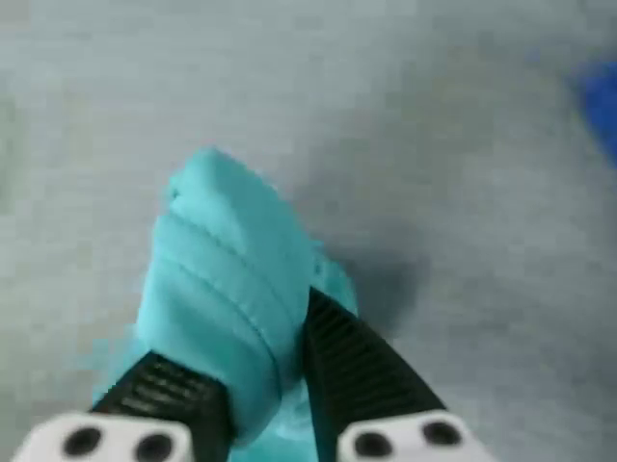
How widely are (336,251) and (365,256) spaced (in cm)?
1.6

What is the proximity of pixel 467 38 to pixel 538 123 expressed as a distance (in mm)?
55

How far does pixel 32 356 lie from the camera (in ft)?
0.972

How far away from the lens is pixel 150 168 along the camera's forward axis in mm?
265

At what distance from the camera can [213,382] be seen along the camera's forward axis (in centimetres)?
9.3

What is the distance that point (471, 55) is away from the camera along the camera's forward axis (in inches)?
8.69

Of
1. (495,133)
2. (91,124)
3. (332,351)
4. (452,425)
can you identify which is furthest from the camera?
(91,124)

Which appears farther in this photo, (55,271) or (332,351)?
(55,271)

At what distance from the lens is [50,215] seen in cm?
28.3

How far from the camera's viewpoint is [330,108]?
0.782 ft

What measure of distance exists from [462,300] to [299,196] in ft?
0.341

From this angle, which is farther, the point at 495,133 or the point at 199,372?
the point at 495,133

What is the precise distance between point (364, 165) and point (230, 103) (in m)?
0.084

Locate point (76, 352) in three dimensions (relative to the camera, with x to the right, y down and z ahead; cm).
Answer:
(-14.8, 8.4, 28.8)

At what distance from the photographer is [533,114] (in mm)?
217

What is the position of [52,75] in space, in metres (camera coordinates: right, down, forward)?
(-0.156, -0.093, 0.273)

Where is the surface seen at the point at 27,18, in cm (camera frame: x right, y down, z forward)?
(-17.3, -12.9, 27.3)

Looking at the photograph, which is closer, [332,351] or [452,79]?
[332,351]

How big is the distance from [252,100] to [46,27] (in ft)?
0.465

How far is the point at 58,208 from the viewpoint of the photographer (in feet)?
0.923

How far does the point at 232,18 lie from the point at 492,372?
239 mm

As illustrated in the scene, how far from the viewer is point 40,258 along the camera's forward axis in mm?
287

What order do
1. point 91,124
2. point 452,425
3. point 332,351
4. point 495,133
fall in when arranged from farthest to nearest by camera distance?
point 91,124, point 495,133, point 332,351, point 452,425
